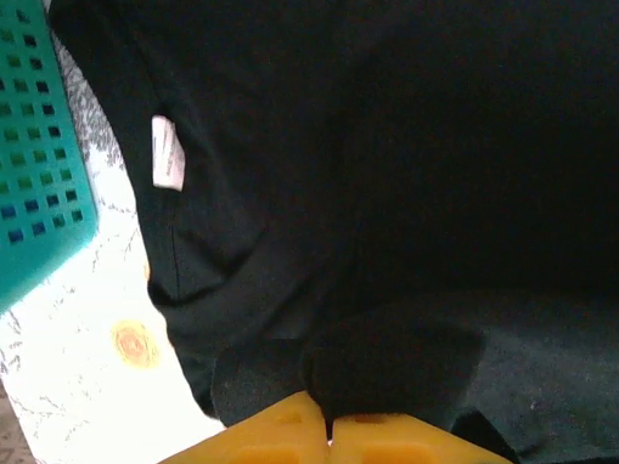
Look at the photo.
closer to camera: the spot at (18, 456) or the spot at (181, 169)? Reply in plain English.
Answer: That would be the spot at (181, 169).
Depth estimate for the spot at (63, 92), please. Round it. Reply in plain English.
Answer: The depth is 25 cm.
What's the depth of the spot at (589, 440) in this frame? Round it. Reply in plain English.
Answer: It's about 18 cm away.
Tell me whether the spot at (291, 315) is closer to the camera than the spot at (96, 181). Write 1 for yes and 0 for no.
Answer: 1
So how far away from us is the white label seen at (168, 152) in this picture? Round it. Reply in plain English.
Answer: I'd estimate 23 cm.
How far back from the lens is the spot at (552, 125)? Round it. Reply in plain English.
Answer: Estimated at 17 cm.
